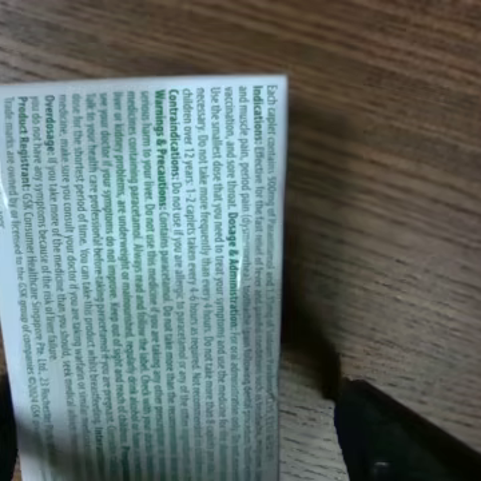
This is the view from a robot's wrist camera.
On the wrist camera, does the arm need to shift up or down to be pointed dead at the white label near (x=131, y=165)?
=> up
How much lateral travel brings the tool tip in line with the white label in inches? Leave out the unit. Count left as positive.
=> 0.3
